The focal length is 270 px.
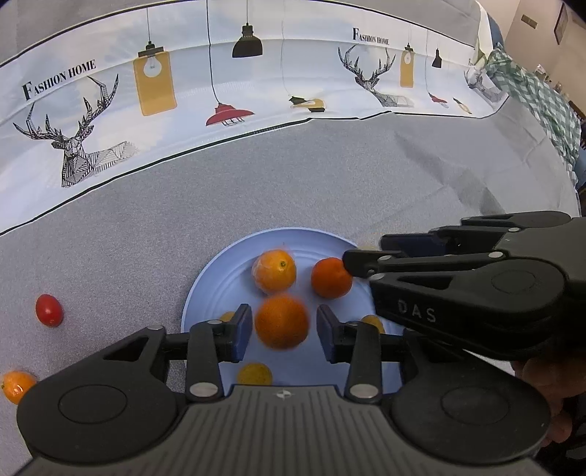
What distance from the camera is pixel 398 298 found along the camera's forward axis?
100 mm

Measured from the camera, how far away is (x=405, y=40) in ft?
1.641

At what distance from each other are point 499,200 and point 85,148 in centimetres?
71.1

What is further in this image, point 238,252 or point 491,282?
point 238,252

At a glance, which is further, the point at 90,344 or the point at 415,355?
the point at 90,344

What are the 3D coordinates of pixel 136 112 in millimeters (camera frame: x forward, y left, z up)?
(349, 240, 211)

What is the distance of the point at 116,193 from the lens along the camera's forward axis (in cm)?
27.9

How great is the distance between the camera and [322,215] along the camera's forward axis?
304 millimetres

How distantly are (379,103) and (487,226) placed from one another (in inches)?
18.81

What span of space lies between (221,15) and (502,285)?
491mm

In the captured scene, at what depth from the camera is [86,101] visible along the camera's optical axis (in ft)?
0.963

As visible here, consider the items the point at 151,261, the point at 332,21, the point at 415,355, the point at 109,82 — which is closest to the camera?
the point at 415,355

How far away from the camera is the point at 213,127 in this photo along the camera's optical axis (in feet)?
1.203

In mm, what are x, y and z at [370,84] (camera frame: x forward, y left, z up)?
(544, -200, 383)

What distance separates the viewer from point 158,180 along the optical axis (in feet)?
0.978

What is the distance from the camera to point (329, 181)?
1.106 ft

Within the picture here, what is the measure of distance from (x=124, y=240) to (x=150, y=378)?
0.770 feet

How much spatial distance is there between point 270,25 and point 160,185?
34.5cm

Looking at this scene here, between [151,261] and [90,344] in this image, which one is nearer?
[90,344]

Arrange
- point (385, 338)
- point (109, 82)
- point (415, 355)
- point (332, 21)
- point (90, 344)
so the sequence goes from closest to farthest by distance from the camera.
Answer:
1. point (415, 355)
2. point (385, 338)
3. point (90, 344)
4. point (109, 82)
5. point (332, 21)

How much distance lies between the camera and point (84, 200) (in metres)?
0.265

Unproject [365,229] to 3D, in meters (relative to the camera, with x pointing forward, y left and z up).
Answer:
(0.304, -0.090, 0.018)

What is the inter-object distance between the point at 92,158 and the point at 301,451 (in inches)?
16.53
